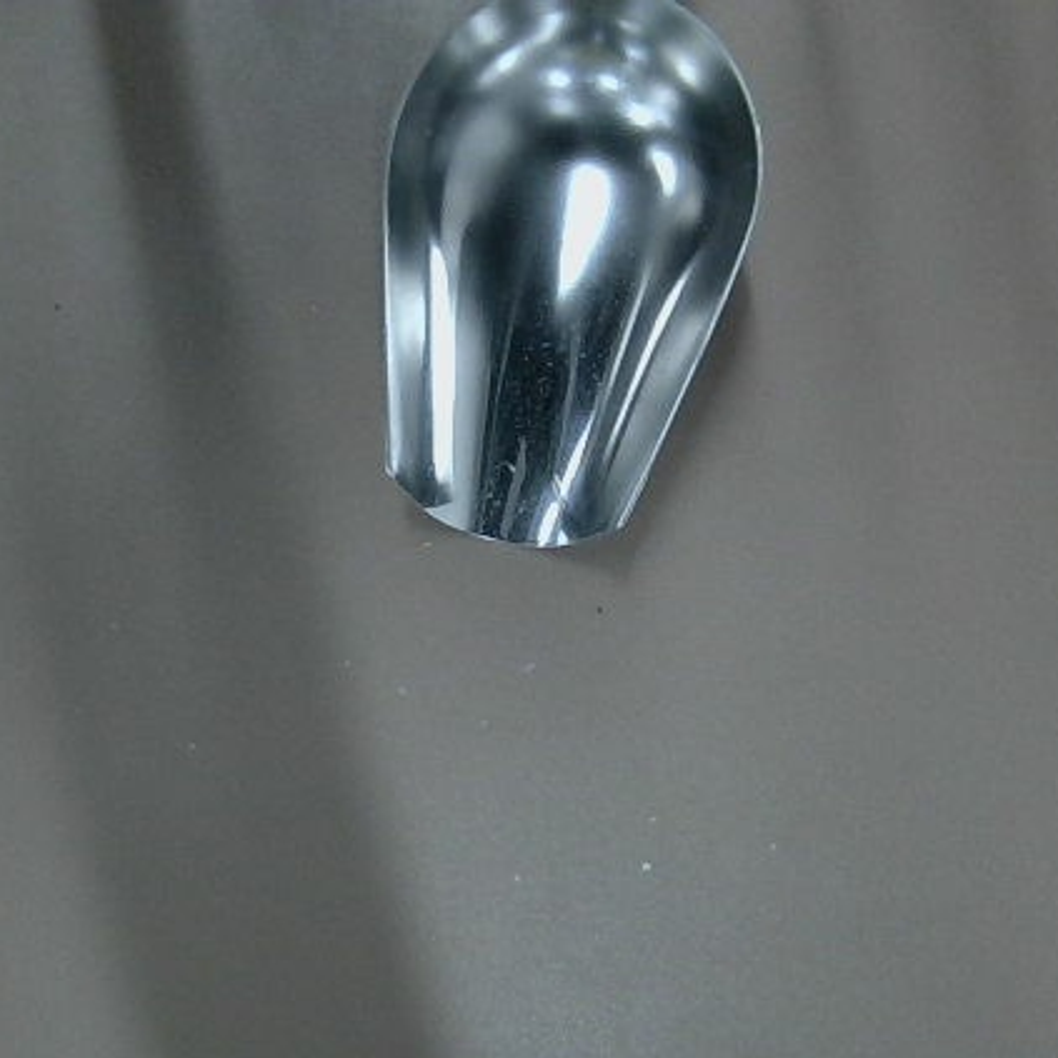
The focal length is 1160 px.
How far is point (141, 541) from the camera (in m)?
0.350
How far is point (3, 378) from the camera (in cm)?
34.9
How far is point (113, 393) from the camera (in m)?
0.348
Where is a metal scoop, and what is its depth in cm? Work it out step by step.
Position in the image: (574, 163)
Edges: (386, 273), (734, 273)
Apparent span = 734 - 386 = 348 px
Real span: about 9.4 cm
Distance = focal length * real span / apparent span = 1160 * 9.4 / 348 = 31.3 cm
